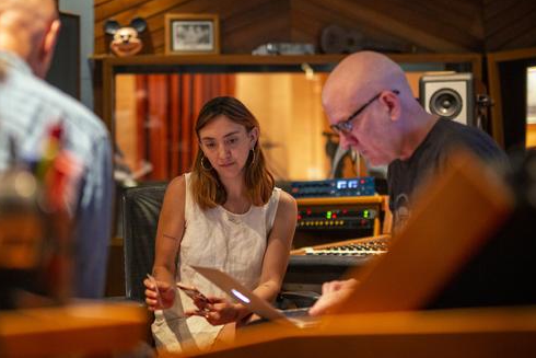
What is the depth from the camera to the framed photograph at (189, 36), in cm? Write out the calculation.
Edges: (164, 34), (219, 34)
Physical size across the view: about 38.4 cm
Apparent size = 219 - 164 = 55 px
Focal length: about 940 px
Depth = focal length * physical size / apparent size = 940 * 38.4 / 55 = 656.3 cm
